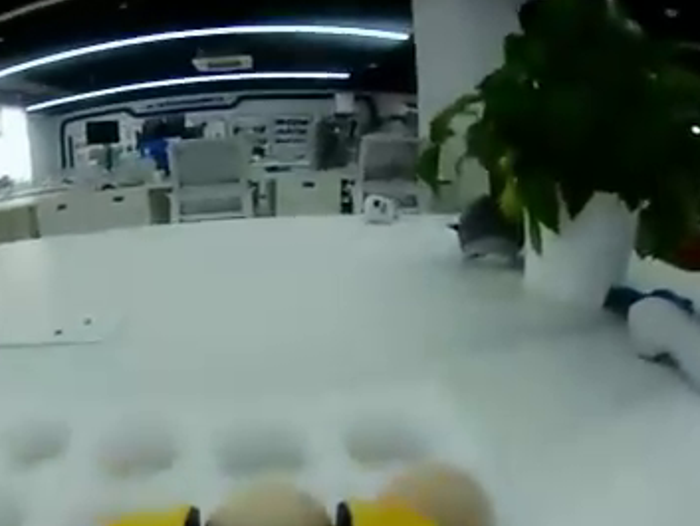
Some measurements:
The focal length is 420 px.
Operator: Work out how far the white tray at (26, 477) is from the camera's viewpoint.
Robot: About 13.9cm.
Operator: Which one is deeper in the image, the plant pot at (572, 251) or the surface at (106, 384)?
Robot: The plant pot at (572, 251).
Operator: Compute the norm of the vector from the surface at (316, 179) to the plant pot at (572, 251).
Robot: About 218.8cm.
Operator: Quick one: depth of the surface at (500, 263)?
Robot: About 57.2cm.
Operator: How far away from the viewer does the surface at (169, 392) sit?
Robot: About 23.6cm.
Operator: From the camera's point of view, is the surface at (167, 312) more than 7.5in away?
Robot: Yep.
